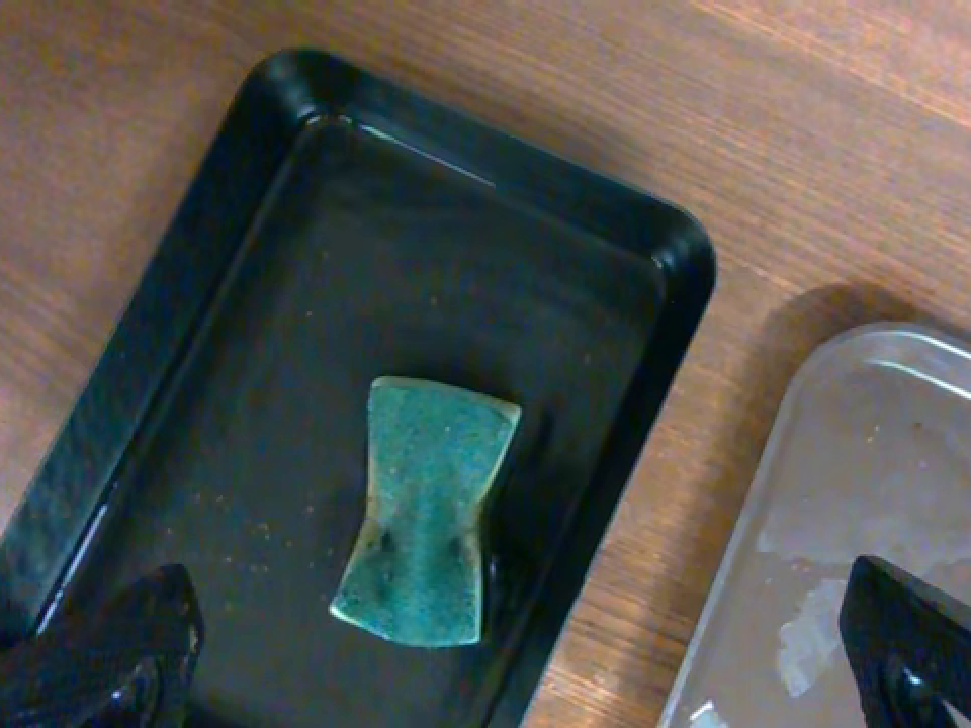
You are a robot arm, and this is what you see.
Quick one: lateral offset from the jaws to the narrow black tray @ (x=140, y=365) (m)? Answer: Approximately 0.148 m left.
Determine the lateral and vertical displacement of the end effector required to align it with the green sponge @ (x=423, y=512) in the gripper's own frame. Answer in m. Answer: To center the green sponge @ (x=423, y=512) on the tool axis, the gripper moves 0.036 m left and 0.080 m down.
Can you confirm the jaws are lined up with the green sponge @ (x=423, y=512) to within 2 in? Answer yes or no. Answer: no
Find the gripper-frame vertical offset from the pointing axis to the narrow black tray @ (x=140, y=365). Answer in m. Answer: The gripper's vertical error to the narrow black tray @ (x=140, y=365), expressed in its own frame, is 0.038 m down.
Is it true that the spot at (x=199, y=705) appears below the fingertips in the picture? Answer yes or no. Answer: Yes.
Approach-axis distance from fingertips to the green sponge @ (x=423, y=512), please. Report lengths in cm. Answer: 11.9 cm ahead.
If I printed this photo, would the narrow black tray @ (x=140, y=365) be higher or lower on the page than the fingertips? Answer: The narrow black tray @ (x=140, y=365) is higher in the photo.
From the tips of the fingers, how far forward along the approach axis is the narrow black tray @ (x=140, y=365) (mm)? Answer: The narrow black tray @ (x=140, y=365) is 154 mm ahead.
